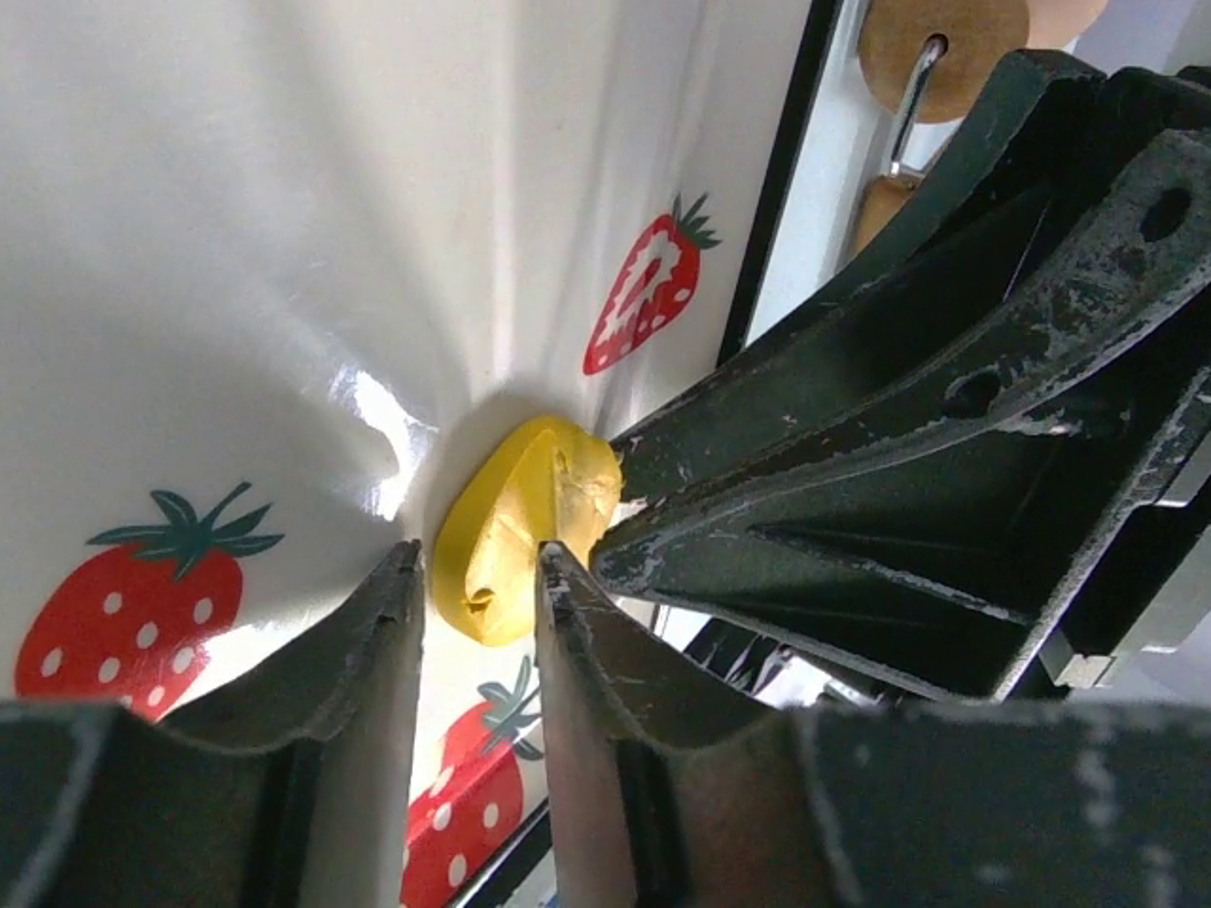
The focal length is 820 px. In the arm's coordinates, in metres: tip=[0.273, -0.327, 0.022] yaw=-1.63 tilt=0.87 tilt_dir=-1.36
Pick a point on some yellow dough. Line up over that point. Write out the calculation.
Yellow dough: at (542, 490)
Going straight down, the gripper lands at: (467, 554)
Offset right in the image ≈ 0.021 m
Offset up in the image ≈ 0.002 m
Image right, in the arm's axes = (cos(yaw), sin(yaw)) = (cos(-1.63), sin(-1.63)) = (-0.059, -0.998)
Image up, in the arm's axes = (-sin(yaw), cos(yaw)) = (0.998, -0.059)
Move = offset right × image right + offset up × image up = 0.021 × (-0.059, -0.998) + 0.002 × (0.998, -0.059) = (0.001, -0.021) m
Target = tip + move = (0.273, -0.327) + (0.001, -0.021) = (0.274, -0.348) m
Length of the move = √(0.001² + (-0.021)²) = 0.021 m
Already lined up (within 0.02 m)? 0.021 ≥ 0.02, so no
